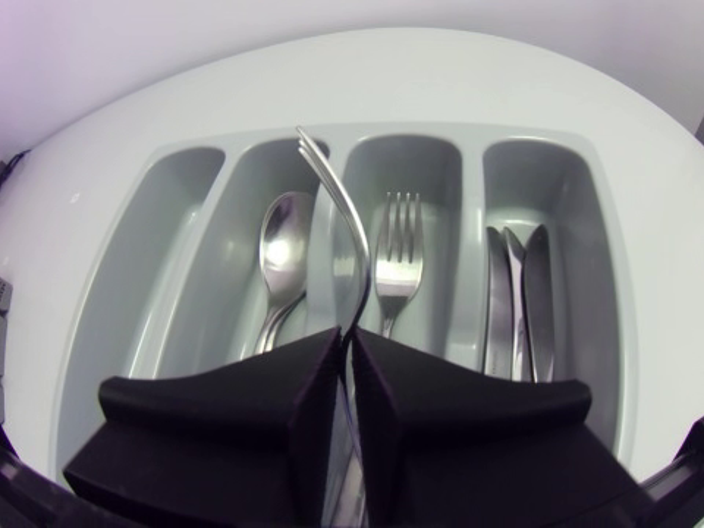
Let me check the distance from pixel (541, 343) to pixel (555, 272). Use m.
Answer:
My estimate is 0.042 m.
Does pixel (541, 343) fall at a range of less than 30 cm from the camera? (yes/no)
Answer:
yes
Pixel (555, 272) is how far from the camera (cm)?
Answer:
It's 15.8 cm away.
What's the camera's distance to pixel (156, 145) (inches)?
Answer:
It's 12.9 in away.
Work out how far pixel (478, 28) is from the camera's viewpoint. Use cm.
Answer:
It's about 34.3 cm away.
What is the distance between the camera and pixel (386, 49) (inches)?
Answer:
I'd estimate 12.5 in.
